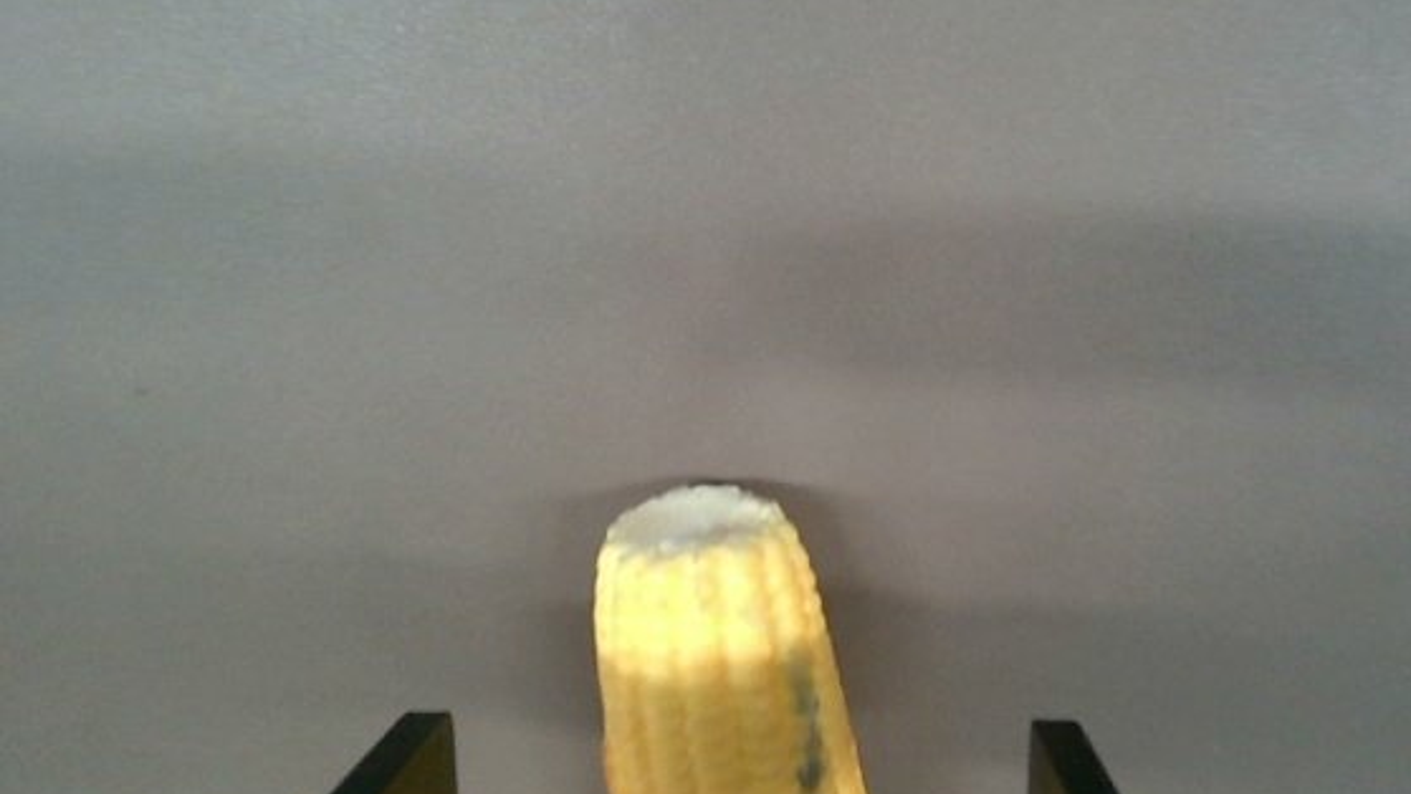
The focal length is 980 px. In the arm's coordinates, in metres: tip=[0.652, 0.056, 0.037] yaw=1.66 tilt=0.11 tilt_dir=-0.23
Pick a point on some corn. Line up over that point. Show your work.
Corn: pixel (729, 764)
Spot straight below the gripper: (751, 742)
Gap right in the image ≈ -0.003 m
Gap up in the image ≈ 0.001 m
Image right, in the arm's axes = (cos(yaw), sin(yaw)) = (cos(1.66), sin(1.66)) = (-0.089, 0.996)
Image up, in the arm's axes = (-sin(yaw), cos(yaw)) = (-0.996, -0.089)
Move = gap right × image right + gap up × image up = -0.003 × (-0.089, 0.996) + 0.001 × (-0.996, -0.089) = (-0.001, -0.003) m
Goal = tip + move = (0.652, 0.056) + (-0.001, -0.003) = (0.651, 0.053) m
Distance to move = √((-0.001)² + (-0.003)²) = 0.003 m
Lined up before moving (within 0.02 m)? 0.003 < 0.02, so yes
